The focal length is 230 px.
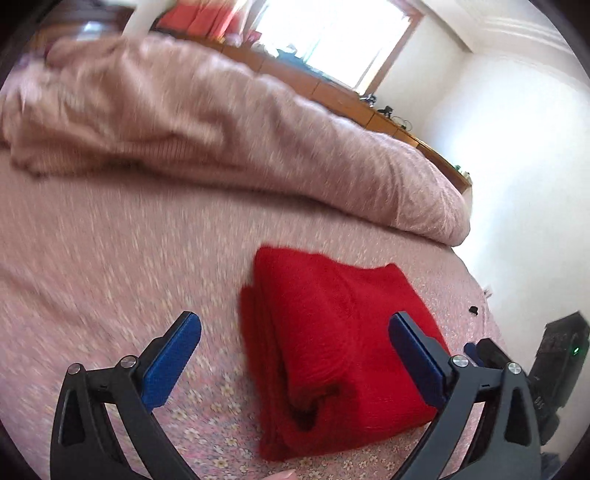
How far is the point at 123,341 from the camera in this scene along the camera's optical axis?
15.4cm

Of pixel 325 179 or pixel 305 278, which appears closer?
pixel 305 278

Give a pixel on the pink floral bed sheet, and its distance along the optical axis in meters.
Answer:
(111, 266), 0.194 meters

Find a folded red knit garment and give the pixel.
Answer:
(343, 340)

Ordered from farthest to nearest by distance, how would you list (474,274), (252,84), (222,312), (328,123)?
(474,274)
(328,123)
(252,84)
(222,312)

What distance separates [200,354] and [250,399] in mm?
63

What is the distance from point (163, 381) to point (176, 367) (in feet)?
0.044

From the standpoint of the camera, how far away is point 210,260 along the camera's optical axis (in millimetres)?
271

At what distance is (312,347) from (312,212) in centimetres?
33.3

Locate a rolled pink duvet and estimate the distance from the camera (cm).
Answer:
[221,129], 26.1 cm

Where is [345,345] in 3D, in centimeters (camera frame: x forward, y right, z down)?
(14.1, 3.4, 6.6)

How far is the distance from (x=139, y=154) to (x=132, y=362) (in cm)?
29.0

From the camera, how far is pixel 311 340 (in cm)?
14.7

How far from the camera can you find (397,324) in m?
0.099

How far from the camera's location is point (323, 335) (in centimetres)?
14.9

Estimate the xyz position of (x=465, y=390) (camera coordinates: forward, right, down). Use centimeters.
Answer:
(4.6, 5.4, 4.6)

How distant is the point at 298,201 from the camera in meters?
0.450

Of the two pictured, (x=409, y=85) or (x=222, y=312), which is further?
(x=409, y=85)

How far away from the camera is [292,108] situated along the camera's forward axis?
306 mm

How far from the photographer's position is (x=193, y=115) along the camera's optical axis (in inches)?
9.27
